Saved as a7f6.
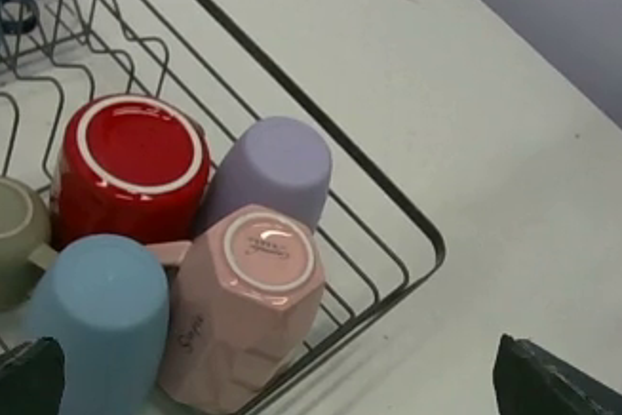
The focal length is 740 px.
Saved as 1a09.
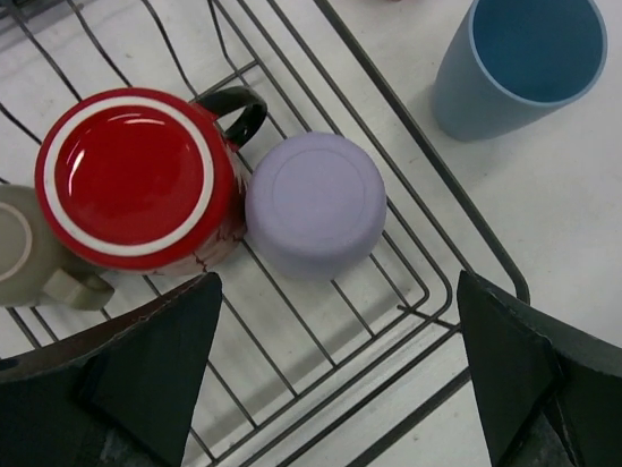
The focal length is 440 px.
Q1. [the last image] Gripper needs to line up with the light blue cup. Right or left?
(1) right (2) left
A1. (1) right

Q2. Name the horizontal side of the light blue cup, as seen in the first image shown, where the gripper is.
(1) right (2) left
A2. (1) right

